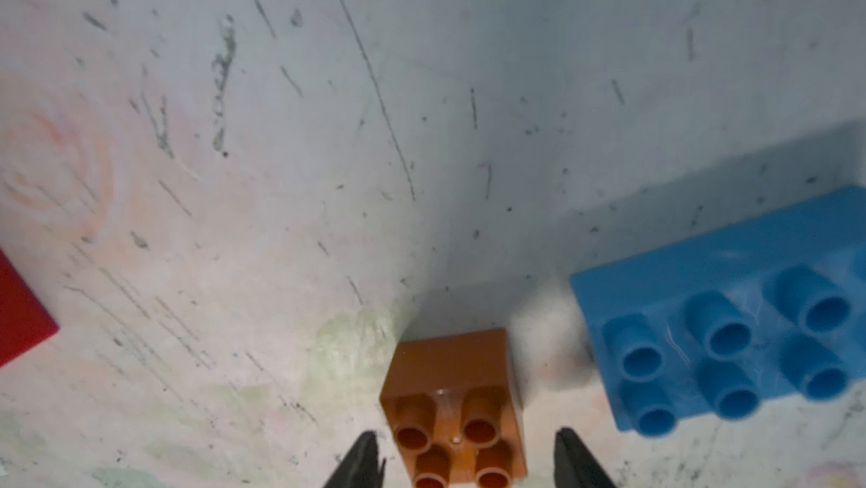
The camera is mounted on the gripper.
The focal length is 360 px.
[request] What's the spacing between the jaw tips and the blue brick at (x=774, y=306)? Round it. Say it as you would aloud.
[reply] three inches
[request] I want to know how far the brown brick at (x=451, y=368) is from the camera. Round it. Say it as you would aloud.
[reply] four inches
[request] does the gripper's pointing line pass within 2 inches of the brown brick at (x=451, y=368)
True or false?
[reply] true
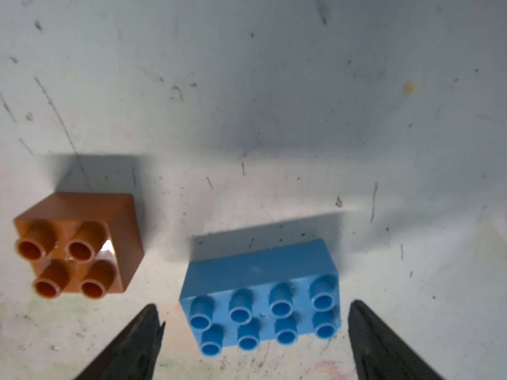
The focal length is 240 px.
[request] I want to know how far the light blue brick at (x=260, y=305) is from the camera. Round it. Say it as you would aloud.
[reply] four inches
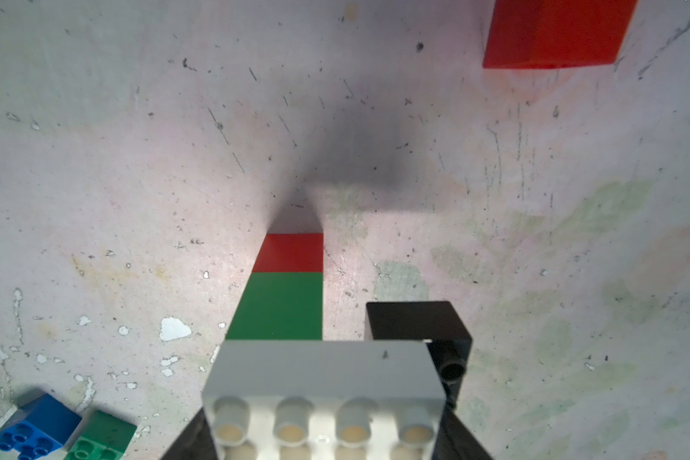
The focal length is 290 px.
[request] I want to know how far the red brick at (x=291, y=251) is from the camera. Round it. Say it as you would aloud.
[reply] six inches
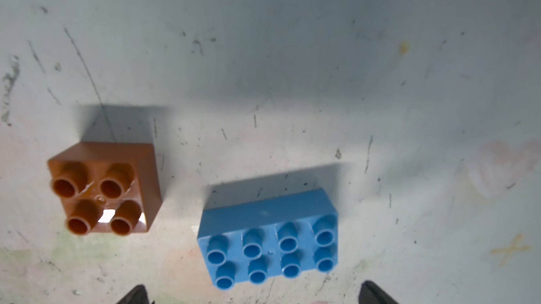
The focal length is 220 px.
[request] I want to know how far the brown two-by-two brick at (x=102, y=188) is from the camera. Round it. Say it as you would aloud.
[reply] three inches
